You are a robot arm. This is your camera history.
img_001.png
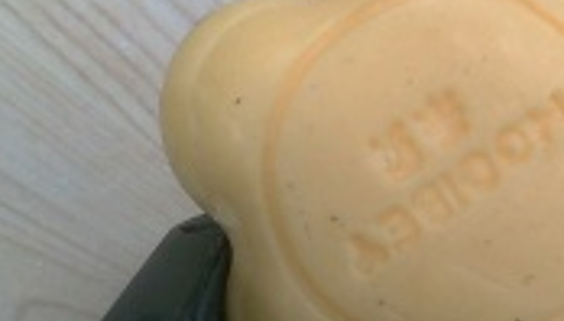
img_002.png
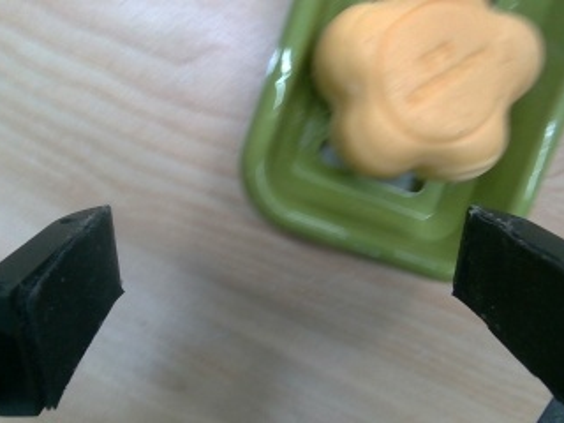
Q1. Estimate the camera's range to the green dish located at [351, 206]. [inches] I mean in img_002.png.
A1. 5.8 inches

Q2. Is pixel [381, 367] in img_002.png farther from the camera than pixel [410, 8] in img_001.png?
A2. yes

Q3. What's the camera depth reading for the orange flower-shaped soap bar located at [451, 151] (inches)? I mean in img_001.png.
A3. 2.7 inches

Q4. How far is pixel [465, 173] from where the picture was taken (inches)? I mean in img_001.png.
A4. 2.7 inches

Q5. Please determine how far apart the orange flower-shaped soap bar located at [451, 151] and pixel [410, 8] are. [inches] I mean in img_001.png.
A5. 0.6 inches

